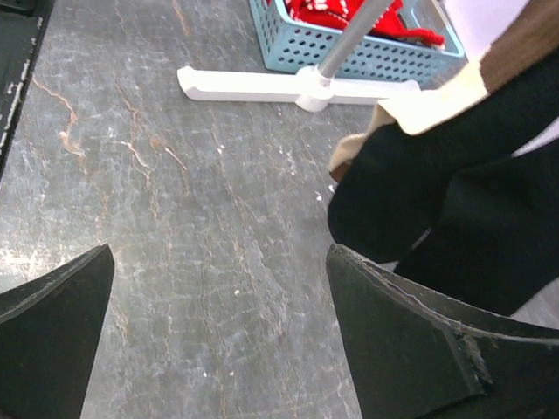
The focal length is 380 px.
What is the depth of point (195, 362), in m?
0.322
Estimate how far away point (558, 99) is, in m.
0.195
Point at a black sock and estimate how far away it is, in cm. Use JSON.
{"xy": [512, 236], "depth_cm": 22.6}
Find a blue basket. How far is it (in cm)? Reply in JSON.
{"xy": [295, 43], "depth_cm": 47.6}
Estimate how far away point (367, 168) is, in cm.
29.7
